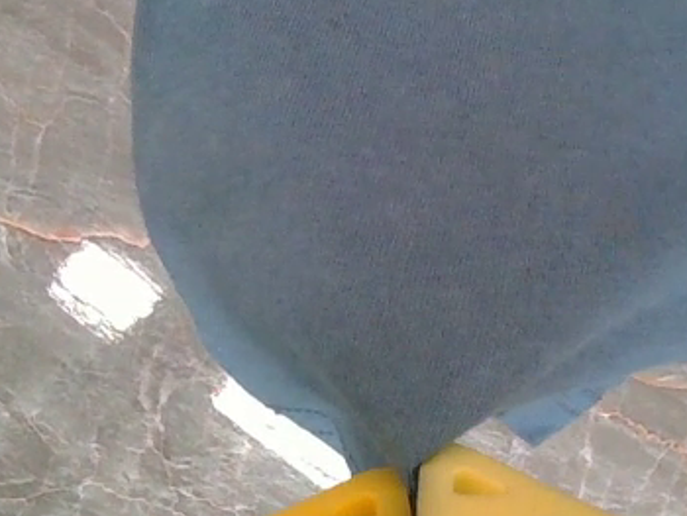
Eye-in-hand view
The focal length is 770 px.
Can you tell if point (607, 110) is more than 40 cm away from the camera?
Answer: no
